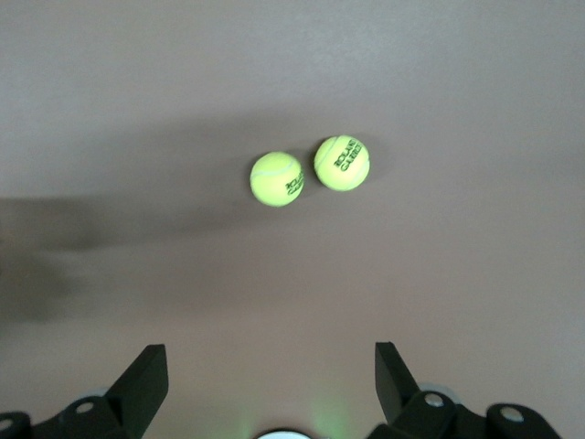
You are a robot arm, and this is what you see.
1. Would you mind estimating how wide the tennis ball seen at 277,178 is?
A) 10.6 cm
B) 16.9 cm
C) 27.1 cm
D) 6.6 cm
D
